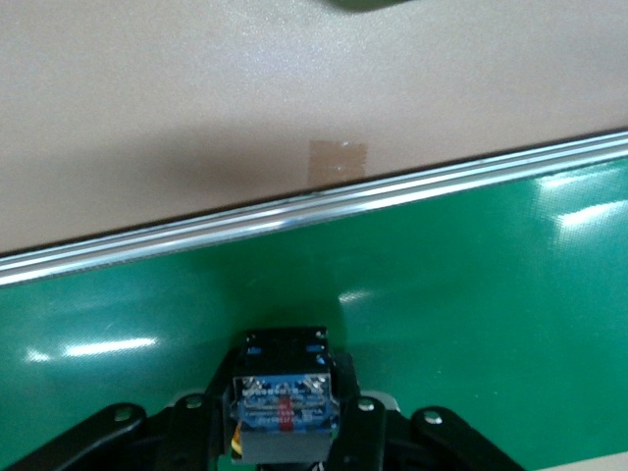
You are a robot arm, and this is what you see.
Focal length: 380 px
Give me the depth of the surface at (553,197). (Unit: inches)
5.3 in.
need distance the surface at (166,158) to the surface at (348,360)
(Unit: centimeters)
Roughly 13.0 cm.
